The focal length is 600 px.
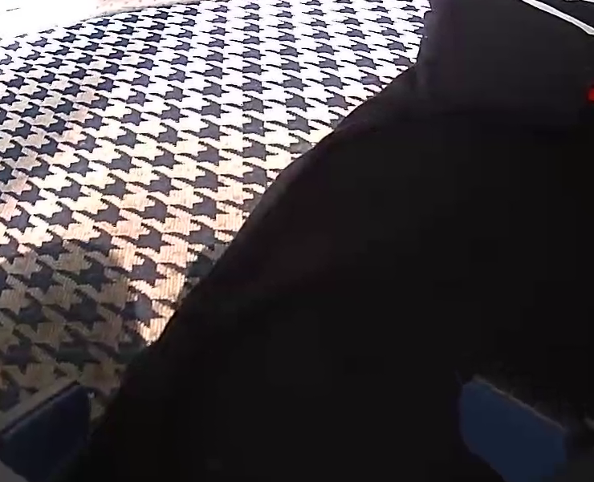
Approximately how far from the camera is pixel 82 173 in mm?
312

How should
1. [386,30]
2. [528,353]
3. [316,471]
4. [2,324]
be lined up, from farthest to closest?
[386,30] > [2,324] > [528,353] > [316,471]

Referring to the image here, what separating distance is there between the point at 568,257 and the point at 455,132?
10.3 cm

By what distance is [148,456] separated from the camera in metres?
0.17

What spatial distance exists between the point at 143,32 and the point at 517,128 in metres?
0.29

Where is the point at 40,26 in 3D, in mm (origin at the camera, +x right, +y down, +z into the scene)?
(-224, -189, 466)

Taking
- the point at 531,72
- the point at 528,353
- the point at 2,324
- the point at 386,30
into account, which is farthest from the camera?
the point at 386,30

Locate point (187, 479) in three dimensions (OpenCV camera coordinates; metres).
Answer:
(-0.033, 0.073, 0.171)

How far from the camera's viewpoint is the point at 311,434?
184 mm

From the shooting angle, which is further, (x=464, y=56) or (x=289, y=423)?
(x=464, y=56)

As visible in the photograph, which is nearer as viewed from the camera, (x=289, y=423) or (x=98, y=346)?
(x=289, y=423)

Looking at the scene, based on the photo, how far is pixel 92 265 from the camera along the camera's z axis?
25.8 centimetres

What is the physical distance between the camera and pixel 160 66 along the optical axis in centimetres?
39.0

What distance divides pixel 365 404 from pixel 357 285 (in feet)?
0.18

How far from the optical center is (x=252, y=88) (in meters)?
0.36

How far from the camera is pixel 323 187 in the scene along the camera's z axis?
280 mm

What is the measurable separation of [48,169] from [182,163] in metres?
0.08

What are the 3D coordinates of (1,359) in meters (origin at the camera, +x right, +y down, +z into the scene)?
(-0.118, 0.048, 0.216)

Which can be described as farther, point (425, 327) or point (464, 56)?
point (464, 56)

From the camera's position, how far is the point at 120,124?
344mm

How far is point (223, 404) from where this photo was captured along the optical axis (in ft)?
0.63

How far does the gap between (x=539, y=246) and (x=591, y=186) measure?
0.06m

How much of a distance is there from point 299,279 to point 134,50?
0.871 feet
